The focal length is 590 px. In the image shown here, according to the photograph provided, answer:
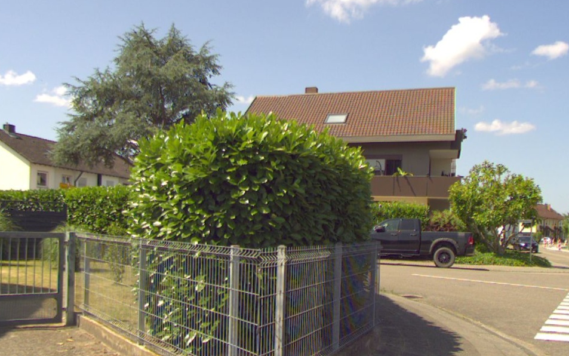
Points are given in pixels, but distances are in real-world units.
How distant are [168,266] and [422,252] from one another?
2156 centimetres

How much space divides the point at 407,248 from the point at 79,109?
21.9 metres

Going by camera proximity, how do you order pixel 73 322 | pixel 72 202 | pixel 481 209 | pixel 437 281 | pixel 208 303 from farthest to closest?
1. pixel 481 209
2. pixel 72 202
3. pixel 437 281
4. pixel 73 322
5. pixel 208 303

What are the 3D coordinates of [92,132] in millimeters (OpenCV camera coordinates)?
(-10642, -2417, 32347)

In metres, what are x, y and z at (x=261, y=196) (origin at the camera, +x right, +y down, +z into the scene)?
(-0.22, 0.16, 5.42)

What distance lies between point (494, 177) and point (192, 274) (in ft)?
94.6

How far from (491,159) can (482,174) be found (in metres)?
0.94

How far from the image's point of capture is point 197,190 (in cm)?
551

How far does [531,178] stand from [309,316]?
27.6 meters

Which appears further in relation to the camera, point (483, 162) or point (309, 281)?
point (483, 162)

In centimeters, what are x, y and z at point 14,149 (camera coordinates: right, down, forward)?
(-2294, -237, 4881)

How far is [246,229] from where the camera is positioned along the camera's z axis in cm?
528

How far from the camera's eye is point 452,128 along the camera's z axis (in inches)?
1398

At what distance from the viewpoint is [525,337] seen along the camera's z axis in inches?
354

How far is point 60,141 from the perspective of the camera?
33.8 m

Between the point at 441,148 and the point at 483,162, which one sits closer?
the point at 483,162

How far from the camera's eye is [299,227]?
5763 millimetres

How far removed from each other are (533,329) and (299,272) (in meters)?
5.61

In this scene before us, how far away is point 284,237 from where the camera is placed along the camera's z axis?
5.63 m

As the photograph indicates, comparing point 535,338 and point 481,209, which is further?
point 481,209

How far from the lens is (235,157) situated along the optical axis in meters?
5.44

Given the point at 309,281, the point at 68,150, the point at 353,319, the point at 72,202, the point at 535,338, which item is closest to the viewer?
the point at 309,281

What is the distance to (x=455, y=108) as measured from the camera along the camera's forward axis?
3770cm
